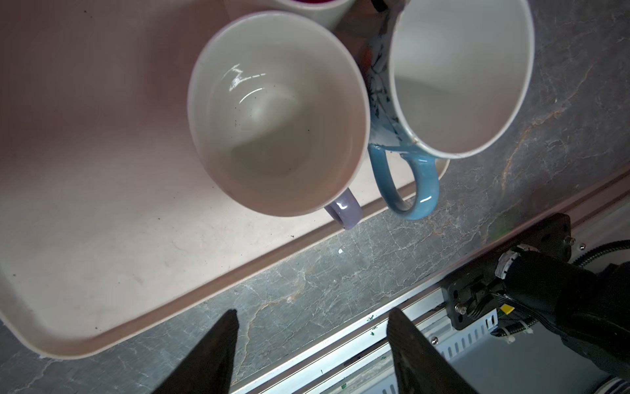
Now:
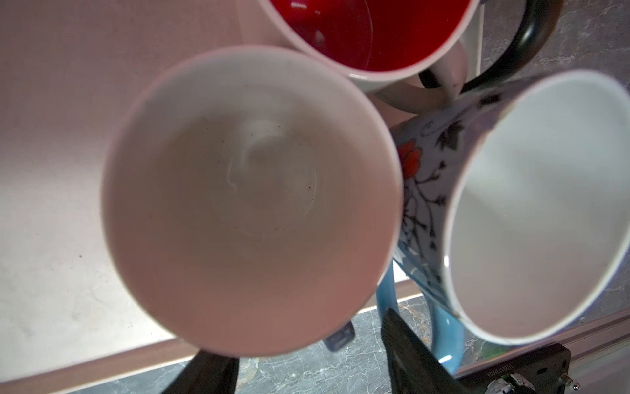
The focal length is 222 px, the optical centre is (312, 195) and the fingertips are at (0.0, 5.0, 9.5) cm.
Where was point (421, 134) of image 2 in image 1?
[371, 37]
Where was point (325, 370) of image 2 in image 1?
[358, 273]
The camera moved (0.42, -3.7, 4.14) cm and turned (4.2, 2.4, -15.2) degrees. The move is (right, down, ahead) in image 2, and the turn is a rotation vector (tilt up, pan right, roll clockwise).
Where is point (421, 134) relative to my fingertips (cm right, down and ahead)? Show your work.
Same point in image 1: (371, 37)
Lens distortion: small, but non-square pixels can throw off triangulation
Depth by eye ~ 7.9 cm
Right of the camera ~ 3.9 cm
Down from the camera ~ -2.0 cm
Offset = (right, down, depth) - fingertips = (3.9, -2.0, 7.9) - (0.0, 5.0, 9.5) = (3.9, -7.0, -1.6) cm
Would closing now pinch that exact spot? no
